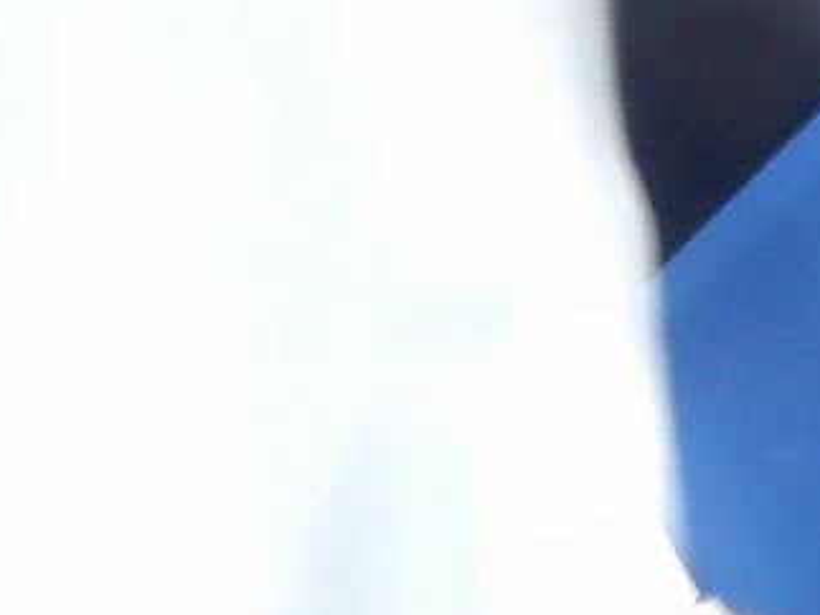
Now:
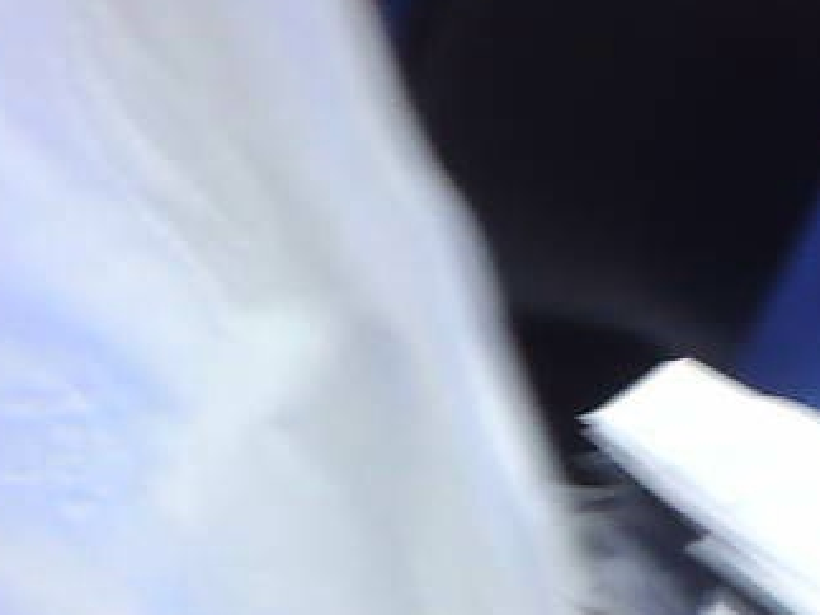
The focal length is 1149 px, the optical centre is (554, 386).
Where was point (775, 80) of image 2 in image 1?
[685, 111]
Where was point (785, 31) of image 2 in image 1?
[712, 65]
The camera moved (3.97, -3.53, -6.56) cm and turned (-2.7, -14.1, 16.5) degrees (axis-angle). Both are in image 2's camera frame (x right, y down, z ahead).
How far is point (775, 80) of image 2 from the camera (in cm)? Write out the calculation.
In image 1: (685, 111)
Lens distortion: small
Without the rotation = (685, 111) rotated by (2.7, 14.1, -16.5) degrees = (886, -32)
Disparity in y = -32 - 80 = -112 px
Pixels from centre = -32 - 386 = -418 px
Depth = (focal length * move down - pixels from centre * move ahead) / disparity = (1149 * (-3.53) - (-418) * (-6.56)) / (-112) = (-4055.97 - 2742.08) / (-112) = -6798.05 / (-112) = 60.7 cm
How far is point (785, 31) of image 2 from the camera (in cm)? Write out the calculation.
In image 1: (712, 65)
Lens distortion: small
Without the rotation = (712, 65) rotated by (2.7, 14.1, -16.5) degrees = (901, -90)
Disparity in y = -90 - 31 = -121 px
Pixels from centre = -90 - 386 = -476 px
Depth = (focal length * move down - pixels from centre * move ahead) / disparity = (1149 * (-3.53) - (-476) * (-6.56)) / (-121) = (-4055.97 - 3122.56) / (-121) = -7178.53 / (-121) = 59.3 cm
